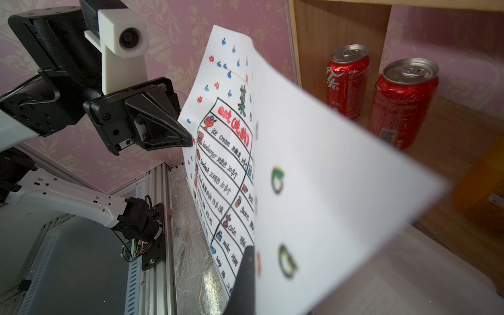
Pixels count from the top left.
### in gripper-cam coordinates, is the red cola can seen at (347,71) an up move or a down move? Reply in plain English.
Head up to aim at the red cola can seen at (347,71).

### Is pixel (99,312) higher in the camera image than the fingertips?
No.

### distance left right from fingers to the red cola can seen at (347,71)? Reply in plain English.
Approximately 14.8cm right.

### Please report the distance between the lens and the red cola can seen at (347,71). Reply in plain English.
It's 28.0cm away.

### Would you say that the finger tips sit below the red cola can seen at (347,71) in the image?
Yes.

